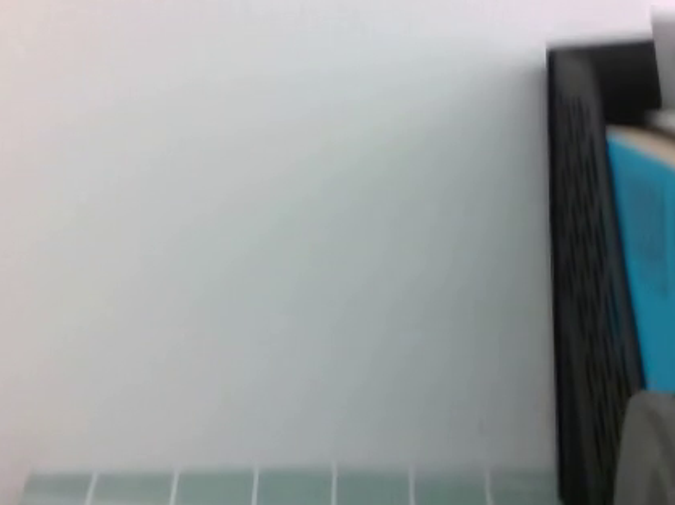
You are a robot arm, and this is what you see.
depth reading for pixel (x=104, y=196) ... 58.2 cm
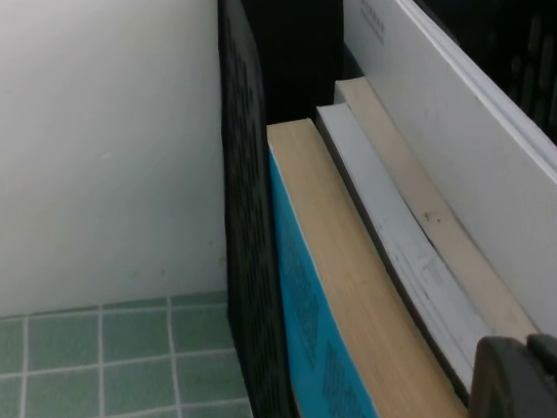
depth reading for the blue book at (x=366, y=331) ... 19.0 cm
